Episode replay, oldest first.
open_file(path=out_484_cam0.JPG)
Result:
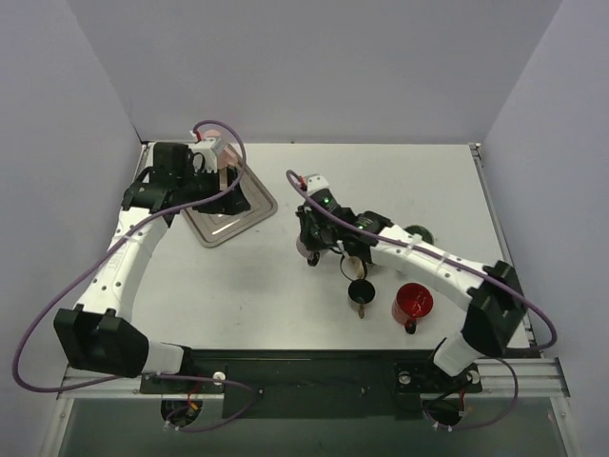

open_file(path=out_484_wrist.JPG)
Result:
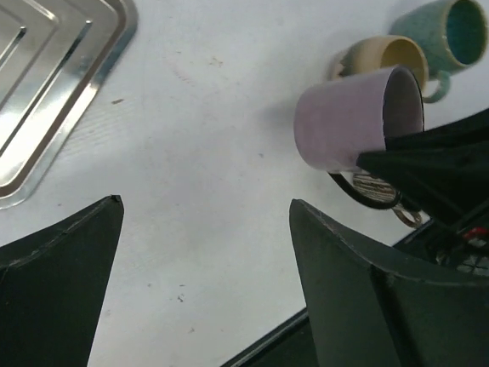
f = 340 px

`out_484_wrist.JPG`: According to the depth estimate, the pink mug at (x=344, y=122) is 270 millimeters from the camera.
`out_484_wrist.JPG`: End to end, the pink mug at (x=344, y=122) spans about 116 millimeters.
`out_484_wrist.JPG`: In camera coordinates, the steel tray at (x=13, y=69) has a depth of 321 millimeters.
